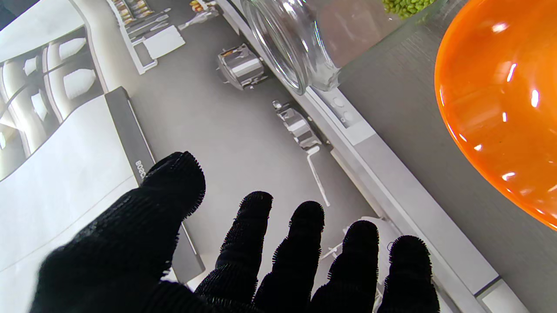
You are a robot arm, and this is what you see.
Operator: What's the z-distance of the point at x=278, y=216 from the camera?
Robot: From the viewpoint of this photo, the point at x=278, y=216 is 453 millimeters away.
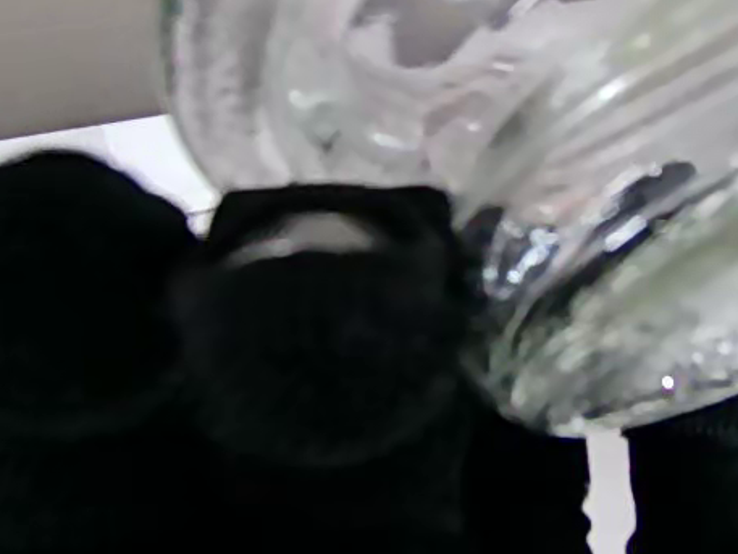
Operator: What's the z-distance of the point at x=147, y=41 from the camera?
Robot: From the viewpoint of this photo, the point at x=147, y=41 is 368 millimeters away.
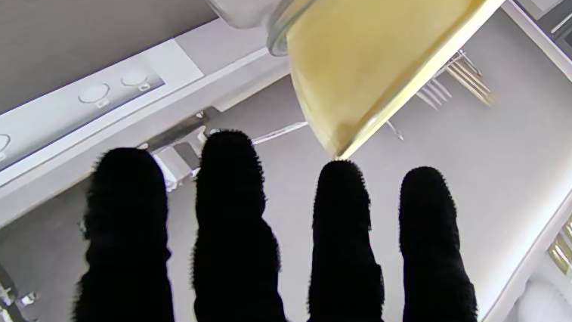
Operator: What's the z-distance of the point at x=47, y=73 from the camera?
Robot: From the viewpoint of this photo, the point at x=47, y=73 is 398 millimeters away.
